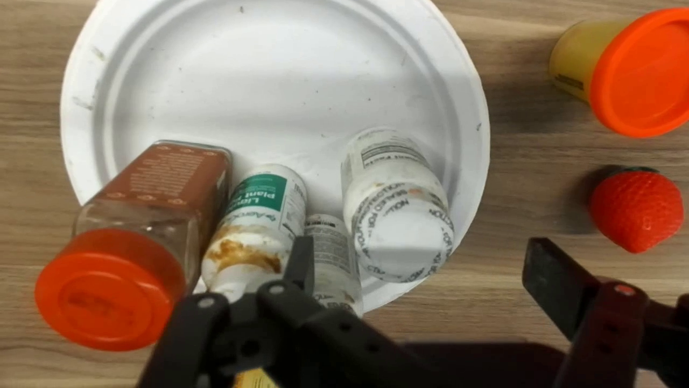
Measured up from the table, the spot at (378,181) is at 2.6 inches.
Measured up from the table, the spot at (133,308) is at 4.2 inches.
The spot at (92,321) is 4.2 inches above the table.
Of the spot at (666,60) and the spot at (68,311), the spot at (68,311) is higher.
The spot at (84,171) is 0.8 inches above the table.
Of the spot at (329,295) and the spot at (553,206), the spot at (553,206) is lower.
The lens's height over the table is 8.3 inches.
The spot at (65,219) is 0.0 inches above the table.
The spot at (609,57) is 2.1 inches above the table.
